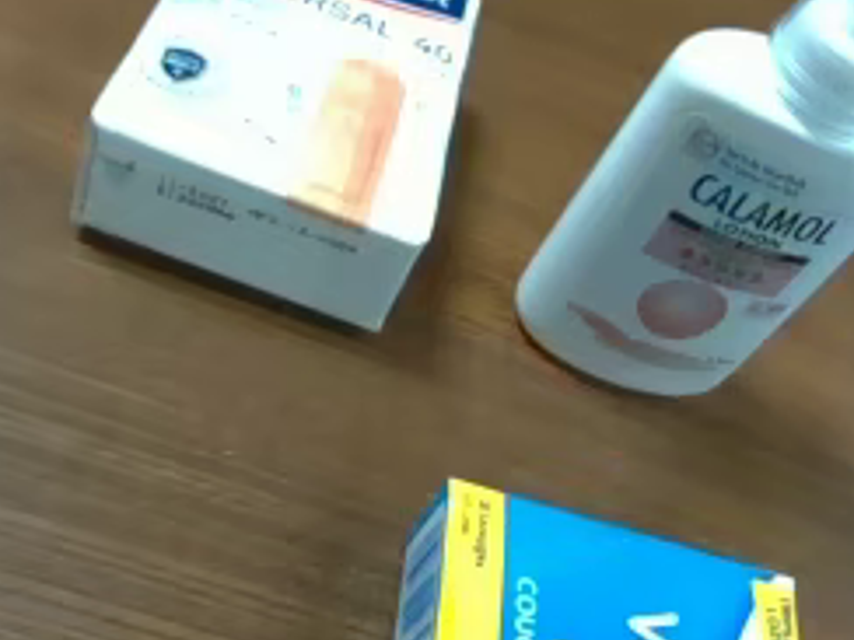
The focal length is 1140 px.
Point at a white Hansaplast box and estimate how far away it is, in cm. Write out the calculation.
Location: (271, 124)
Edges: (129, 51), (442, 165)
Size in the image = sqrt((442 - 129)^2 + (165 - 51)^2) = 333 px
True size: about 7.8 cm
Distance from the camera = focal length * true size / size in the image = 1140 * 7.8 / 333 = 26.7 cm
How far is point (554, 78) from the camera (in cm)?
38.3
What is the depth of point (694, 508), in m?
0.286
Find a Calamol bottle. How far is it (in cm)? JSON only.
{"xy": [761, 162], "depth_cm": 23.9}
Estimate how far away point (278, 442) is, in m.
0.257
